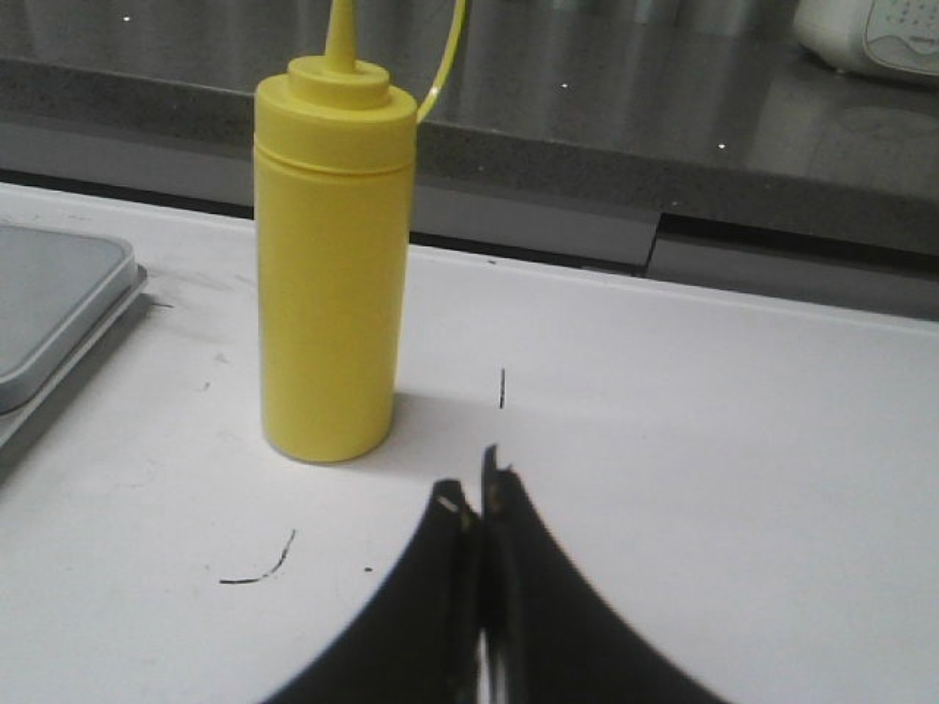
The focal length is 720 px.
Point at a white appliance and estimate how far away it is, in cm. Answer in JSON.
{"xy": [878, 37], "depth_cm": 80.2}
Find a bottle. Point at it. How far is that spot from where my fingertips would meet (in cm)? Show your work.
Where the fingertips would meet: pixel (483, 533), depth ≈ 11.7 cm
Bottle: pixel (333, 125), depth ≈ 25.1 cm
Forward = object depth − fingertip depth = 25.1 − 11.7 = 13.4 cm
Right of the fingertips ≈ -4.9 cm
Down from the fingertips ≈ -10.5 cm
Total distance = √(forward² + right² + down²) = √(13.4² + (-4.9)² + (-10.5)²) = 17.7 cm
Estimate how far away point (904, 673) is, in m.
0.28
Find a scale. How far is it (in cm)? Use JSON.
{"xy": [66, 285], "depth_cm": 36.9}
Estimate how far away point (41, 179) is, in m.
0.55
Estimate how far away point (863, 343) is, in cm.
50.3
